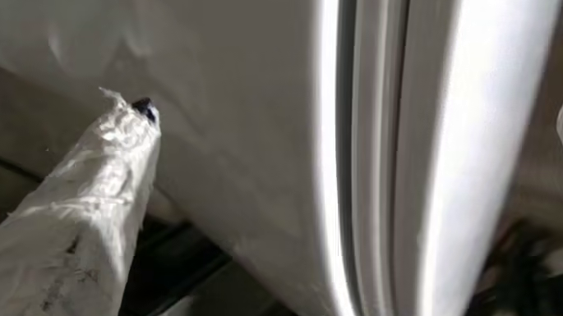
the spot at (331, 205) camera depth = 21 centimetres
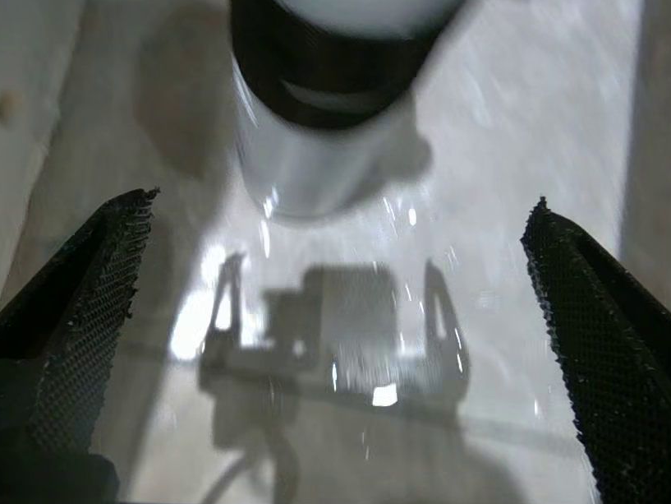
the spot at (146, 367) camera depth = 21 centimetres
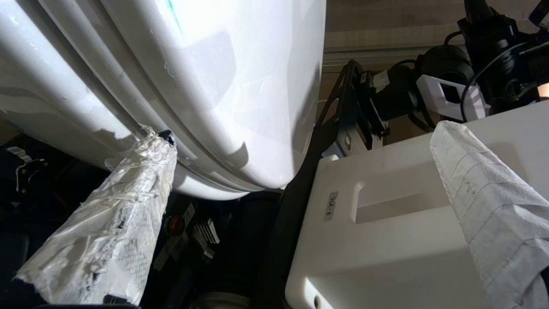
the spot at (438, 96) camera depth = 55 centimetres
